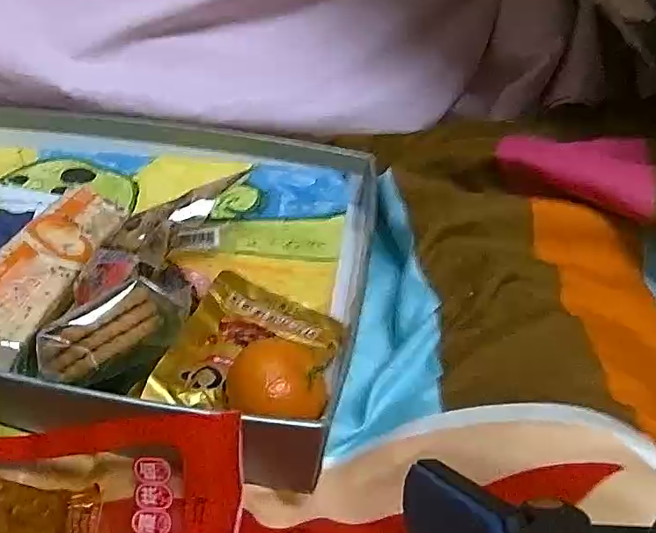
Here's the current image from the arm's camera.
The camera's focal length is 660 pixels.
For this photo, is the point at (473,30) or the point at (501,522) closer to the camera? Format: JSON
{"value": "point at (501,522)"}
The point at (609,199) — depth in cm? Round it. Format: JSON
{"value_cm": 31}
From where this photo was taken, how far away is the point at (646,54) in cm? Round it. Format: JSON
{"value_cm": 39}
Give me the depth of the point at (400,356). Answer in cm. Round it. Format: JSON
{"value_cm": 27}
